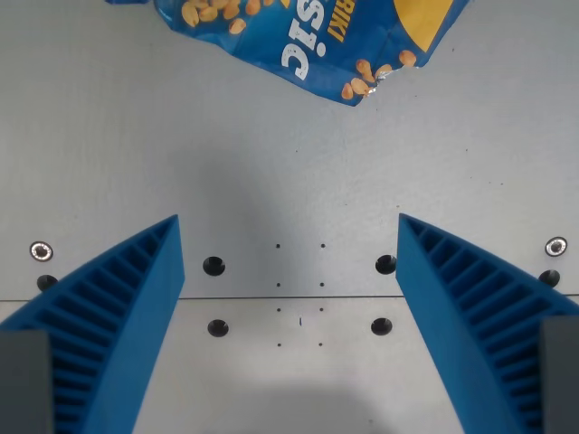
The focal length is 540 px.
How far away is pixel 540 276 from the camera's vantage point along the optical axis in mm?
453

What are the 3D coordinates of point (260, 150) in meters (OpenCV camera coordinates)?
(-0.024, -0.054, 0.404)

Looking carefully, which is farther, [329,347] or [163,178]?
[329,347]

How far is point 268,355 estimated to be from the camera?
483 mm

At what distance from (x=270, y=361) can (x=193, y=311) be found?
3.28 inches

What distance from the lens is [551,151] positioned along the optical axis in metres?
0.41

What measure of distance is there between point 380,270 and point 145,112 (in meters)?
0.22

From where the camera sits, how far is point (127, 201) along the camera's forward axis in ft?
1.37

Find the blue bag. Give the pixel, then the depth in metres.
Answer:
[307, 31], 0.353 metres

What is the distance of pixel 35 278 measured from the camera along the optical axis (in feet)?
1.46

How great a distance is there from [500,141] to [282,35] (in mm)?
177

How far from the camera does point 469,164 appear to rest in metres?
0.41

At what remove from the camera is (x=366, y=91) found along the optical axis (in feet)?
1.18

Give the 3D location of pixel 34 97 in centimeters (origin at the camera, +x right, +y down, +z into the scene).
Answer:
(-17.9, -8.8, 38.4)

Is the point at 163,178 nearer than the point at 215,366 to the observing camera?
Yes

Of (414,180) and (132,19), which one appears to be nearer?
(132,19)

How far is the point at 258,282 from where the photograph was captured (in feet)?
1.48

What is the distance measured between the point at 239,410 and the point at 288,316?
11.4 cm
